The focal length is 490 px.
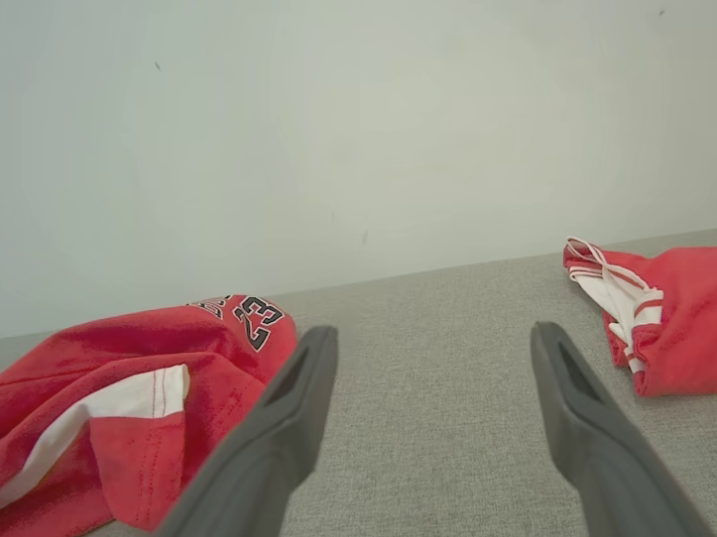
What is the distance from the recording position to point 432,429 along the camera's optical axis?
26.1cm

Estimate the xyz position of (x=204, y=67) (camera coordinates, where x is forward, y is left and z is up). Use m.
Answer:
(0.635, 0.175, 0.232)

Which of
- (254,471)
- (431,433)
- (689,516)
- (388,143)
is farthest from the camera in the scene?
(388,143)

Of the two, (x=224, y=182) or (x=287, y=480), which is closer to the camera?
(x=287, y=480)

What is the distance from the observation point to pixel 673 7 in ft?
1.69

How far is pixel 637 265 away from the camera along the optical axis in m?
0.33

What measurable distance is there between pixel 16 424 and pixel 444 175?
0.49 m

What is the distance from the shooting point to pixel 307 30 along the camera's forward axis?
0.60m

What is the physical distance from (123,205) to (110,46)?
0.623ft

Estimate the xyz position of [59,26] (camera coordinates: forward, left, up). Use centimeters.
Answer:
(65.0, 34.0, 27.7)

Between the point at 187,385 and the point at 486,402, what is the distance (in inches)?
6.45

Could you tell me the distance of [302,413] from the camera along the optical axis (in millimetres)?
88

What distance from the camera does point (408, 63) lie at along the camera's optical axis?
0.59m

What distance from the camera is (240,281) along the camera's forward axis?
722 mm

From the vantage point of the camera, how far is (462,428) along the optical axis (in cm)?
25.5

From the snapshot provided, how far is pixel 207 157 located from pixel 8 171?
271 millimetres

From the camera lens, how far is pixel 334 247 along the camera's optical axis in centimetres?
68.2

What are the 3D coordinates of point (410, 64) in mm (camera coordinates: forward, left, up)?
(589, -61, 235)

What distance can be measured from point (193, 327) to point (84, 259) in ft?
1.70

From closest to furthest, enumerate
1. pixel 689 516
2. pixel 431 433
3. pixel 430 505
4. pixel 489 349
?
pixel 689 516 < pixel 430 505 < pixel 431 433 < pixel 489 349

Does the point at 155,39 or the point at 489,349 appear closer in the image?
the point at 489,349

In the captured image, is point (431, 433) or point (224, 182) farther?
point (224, 182)

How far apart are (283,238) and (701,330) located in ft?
1.78
